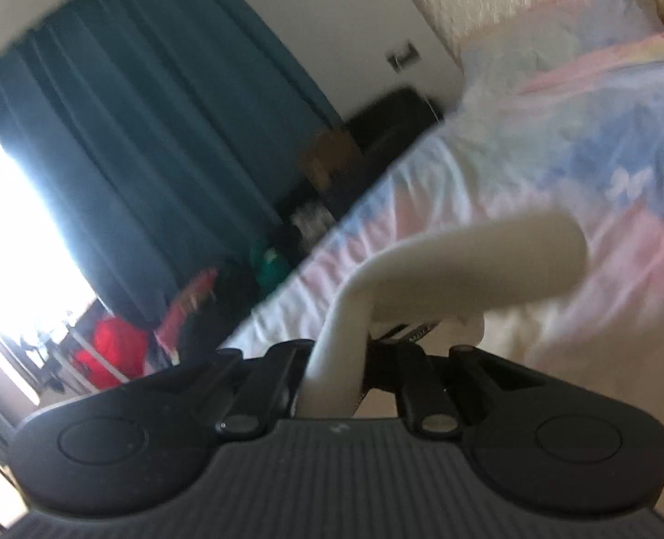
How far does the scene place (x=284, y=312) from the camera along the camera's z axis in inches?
24.02

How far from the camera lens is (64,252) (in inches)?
54.97

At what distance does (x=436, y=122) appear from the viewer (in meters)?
1.282

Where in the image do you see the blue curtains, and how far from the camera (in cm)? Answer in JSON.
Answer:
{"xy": [151, 144], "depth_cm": 141.8}

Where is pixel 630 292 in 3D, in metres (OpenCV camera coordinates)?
(0.253, 0.025, 0.207)

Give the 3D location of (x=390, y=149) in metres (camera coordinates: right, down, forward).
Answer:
(0.212, -0.440, 1.187)

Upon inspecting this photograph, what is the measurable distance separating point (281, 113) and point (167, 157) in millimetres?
671

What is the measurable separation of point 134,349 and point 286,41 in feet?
5.866

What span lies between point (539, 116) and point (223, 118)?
152.0 centimetres

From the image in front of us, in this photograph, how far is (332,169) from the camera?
1558 mm

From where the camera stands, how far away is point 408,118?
1233 millimetres

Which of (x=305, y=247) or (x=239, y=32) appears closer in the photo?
(x=305, y=247)

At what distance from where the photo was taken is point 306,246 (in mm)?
1295

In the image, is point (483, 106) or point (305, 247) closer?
point (483, 106)

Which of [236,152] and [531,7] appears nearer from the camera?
[531,7]

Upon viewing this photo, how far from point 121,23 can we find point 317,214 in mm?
1560

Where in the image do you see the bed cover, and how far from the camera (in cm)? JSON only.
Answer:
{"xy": [564, 152], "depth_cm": 39.7}

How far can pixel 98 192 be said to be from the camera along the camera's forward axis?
51.60 inches

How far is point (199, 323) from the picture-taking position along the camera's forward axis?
3.572 ft

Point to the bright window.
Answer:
(14, 244)
